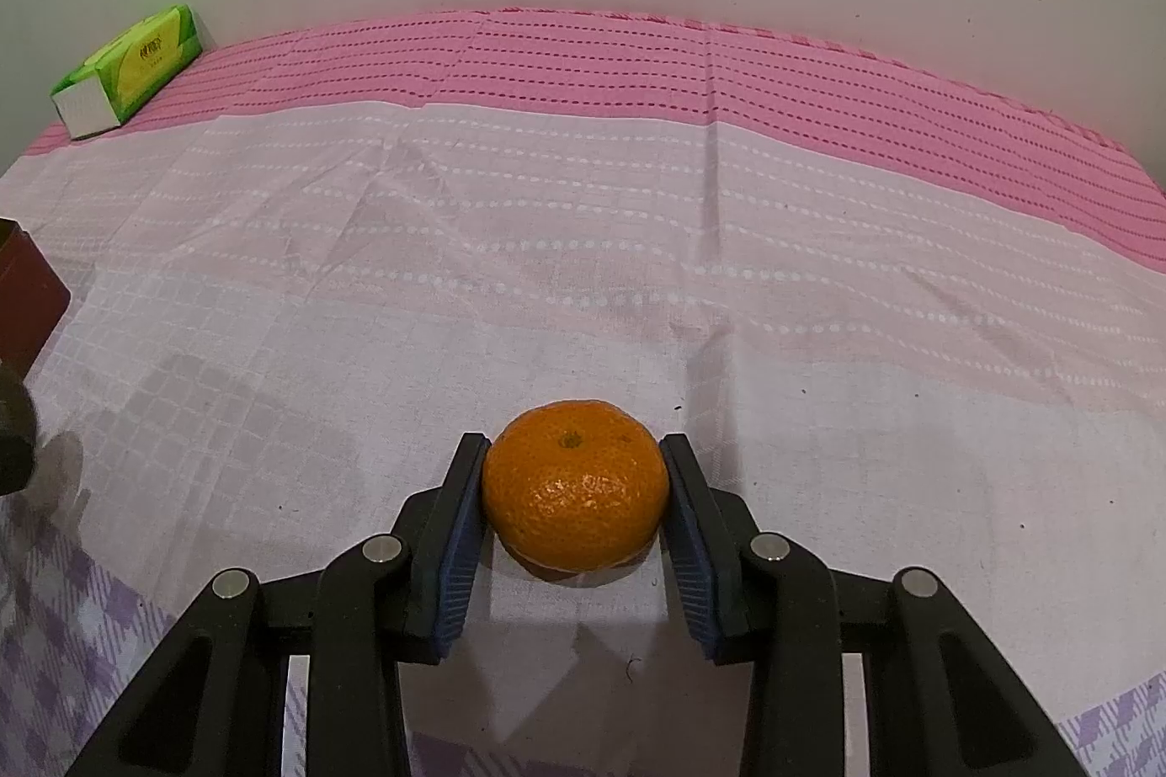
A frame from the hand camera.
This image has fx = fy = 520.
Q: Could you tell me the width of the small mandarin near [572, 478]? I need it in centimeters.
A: About 3.6 centimeters, judging by the image.
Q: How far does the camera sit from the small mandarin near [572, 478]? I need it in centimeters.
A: Estimated at 9.0 centimeters.
